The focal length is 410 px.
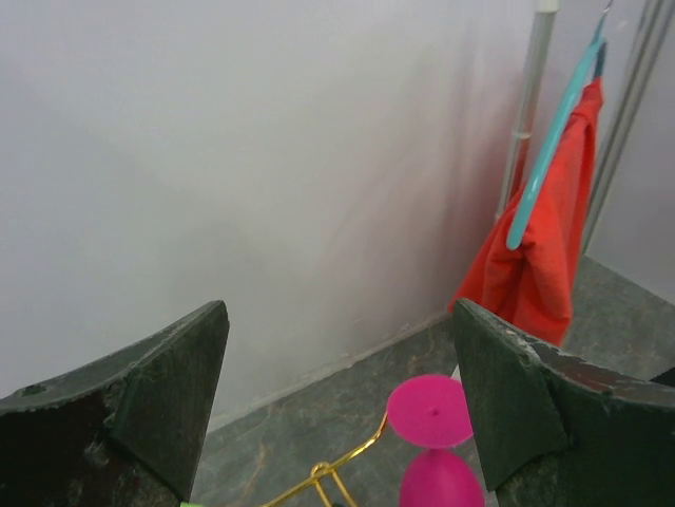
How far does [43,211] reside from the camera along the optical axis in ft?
1.22

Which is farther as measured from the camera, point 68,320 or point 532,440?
point 68,320

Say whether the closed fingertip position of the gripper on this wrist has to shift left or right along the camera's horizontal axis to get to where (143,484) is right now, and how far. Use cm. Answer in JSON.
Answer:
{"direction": "left", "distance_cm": 4.0}

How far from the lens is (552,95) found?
24.65 inches

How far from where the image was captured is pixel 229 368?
0.57 meters

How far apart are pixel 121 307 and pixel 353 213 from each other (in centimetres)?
29.4

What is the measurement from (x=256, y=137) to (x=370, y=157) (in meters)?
0.15

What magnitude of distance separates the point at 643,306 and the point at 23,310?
0.95 metres

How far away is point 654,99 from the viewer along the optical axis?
71.8 centimetres

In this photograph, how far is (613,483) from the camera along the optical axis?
2.47 inches

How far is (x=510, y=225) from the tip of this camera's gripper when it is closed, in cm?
29.0

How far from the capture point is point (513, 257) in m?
0.39

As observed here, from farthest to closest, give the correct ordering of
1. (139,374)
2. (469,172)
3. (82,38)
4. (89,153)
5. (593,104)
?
(469,172) > (593,104) > (89,153) > (82,38) > (139,374)

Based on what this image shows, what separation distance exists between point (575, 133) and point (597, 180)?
0.46m

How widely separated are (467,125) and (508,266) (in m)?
0.24

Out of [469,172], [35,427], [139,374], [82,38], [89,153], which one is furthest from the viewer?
[469,172]

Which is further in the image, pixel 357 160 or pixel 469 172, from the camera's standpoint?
pixel 469 172

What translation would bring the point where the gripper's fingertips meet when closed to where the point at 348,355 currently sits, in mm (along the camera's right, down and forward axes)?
(10, 150, 533)

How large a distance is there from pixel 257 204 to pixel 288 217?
4.3 centimetres

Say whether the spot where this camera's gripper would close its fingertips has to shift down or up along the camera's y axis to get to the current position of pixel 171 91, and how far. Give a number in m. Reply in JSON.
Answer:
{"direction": "up", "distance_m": 0.164}

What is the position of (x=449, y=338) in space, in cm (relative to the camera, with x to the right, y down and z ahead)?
(18.6, 15.0, 72.2)

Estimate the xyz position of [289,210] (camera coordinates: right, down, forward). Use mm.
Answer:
(-65, -50, 490)

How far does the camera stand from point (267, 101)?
0.41m

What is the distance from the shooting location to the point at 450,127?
0.54m

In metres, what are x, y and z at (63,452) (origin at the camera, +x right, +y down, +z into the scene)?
(-0.042, 0.030, 0.062)

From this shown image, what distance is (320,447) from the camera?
0.58m

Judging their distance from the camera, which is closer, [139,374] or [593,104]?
[139,374]
